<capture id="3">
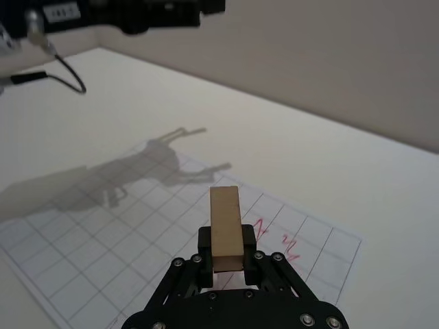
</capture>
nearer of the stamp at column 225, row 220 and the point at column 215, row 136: the stamp at column 225, row 220
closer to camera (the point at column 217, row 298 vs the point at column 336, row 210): the point at column 217, row 298
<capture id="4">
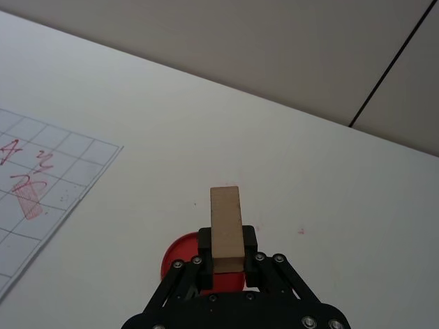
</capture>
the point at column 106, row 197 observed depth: 22.9 cm
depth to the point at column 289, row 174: 29.8 cm
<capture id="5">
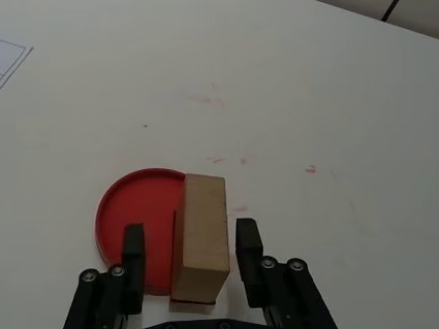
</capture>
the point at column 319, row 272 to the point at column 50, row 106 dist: 16.8 cm
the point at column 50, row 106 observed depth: 22.2 cm
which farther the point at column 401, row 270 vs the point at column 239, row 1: the point at column 239, row 1
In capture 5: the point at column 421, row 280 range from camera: 22.2 cm
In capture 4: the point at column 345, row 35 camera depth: 33.0 cm
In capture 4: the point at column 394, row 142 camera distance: 40.9 cm
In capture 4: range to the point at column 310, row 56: 36.0 cm
